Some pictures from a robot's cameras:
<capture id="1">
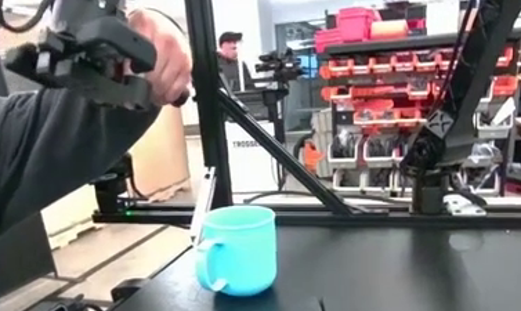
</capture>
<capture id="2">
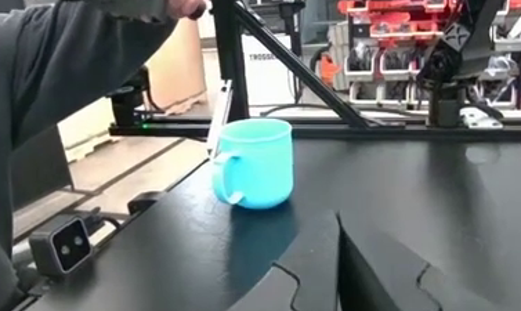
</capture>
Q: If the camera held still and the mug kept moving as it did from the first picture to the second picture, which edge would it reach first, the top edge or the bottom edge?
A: the top edge
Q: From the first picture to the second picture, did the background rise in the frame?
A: yes
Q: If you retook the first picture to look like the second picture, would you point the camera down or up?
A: down
